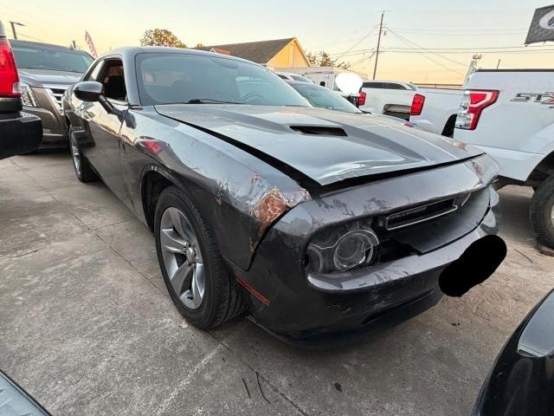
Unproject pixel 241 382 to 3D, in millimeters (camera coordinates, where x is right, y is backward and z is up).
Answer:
(-161, -1578, -800)

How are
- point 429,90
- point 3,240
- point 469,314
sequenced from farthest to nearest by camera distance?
point 429,90 > point 3,240 > point 469,314

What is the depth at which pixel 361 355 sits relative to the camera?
69.2 inches

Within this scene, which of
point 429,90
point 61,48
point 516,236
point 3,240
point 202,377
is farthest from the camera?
point 61,48

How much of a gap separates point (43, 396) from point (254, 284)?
1059 mm

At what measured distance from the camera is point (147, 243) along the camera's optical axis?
284 centimetres

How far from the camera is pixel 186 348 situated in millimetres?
1752

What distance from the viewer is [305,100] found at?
3055 mm

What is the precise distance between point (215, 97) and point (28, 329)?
73.0 inches

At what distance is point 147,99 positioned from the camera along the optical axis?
91.3 inches

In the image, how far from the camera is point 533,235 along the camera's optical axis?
3352 millimetres

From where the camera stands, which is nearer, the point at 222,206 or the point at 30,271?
the point at 222,206

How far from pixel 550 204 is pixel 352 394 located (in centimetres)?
248

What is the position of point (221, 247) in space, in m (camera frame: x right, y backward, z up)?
(-0.23, -1.44, -0.16)

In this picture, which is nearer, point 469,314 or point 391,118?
point 469,314

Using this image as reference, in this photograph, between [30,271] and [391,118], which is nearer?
[30,271]

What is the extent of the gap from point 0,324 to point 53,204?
201cm

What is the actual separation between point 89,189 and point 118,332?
9.36ft

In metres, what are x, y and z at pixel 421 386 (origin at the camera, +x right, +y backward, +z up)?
(0.67, -1.60, -0.83)

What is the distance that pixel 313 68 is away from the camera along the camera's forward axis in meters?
30.3

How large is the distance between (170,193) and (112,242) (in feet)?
4.61

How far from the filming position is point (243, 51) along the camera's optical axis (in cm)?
4256

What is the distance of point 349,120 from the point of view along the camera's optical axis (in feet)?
6.97
